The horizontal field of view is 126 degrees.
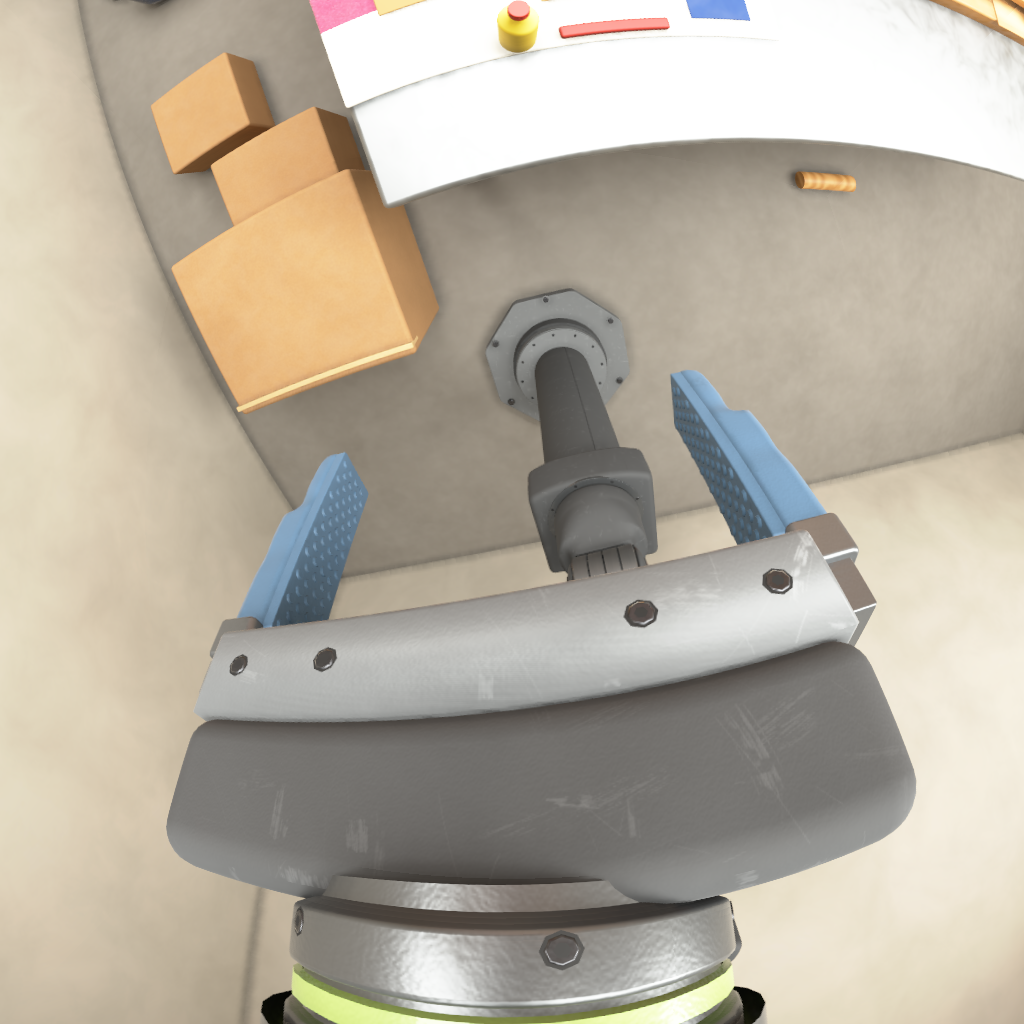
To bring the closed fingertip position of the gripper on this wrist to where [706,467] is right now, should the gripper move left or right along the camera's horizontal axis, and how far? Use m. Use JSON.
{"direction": "right", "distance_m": 0.055}

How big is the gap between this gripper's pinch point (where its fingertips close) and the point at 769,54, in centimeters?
81.3

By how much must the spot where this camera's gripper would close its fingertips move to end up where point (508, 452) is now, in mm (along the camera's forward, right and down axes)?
(1581, -11, -197)

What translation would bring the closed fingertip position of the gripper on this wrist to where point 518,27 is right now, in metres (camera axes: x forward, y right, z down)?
(0.186, 0.009, -0.548)

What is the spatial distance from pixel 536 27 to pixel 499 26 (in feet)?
0.15

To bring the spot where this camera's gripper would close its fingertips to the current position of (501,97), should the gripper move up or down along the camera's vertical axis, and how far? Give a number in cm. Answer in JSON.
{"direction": "up", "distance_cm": 55.9}

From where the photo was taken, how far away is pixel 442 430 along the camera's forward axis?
167.1cm

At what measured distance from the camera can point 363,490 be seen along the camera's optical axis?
0.16 meters

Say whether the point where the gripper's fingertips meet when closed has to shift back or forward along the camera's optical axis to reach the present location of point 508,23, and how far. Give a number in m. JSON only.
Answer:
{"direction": "forward", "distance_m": 0.182}

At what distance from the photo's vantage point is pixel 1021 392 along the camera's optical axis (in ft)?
4.54

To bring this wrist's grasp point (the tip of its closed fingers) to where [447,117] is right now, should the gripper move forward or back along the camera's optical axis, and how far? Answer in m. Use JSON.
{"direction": "forward", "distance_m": 0.342}

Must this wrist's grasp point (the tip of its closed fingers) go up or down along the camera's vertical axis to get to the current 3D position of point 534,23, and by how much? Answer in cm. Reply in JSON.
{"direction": "up", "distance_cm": 55.8}

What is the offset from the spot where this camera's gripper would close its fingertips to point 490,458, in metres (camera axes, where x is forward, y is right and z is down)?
(1.598, -0.079, -0.176)

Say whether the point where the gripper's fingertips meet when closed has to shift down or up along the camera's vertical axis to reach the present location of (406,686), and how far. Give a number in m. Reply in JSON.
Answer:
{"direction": "down", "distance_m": 0.051}

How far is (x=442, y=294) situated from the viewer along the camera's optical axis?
1351mm

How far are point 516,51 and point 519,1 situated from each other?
125mm

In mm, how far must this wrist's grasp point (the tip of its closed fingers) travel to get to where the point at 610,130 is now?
648

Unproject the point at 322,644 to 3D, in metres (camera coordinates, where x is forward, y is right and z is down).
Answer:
(0.073, -0.032, 0.023)

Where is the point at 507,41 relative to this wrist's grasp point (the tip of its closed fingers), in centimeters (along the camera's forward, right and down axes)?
(22.7, -0.4, -57.6)
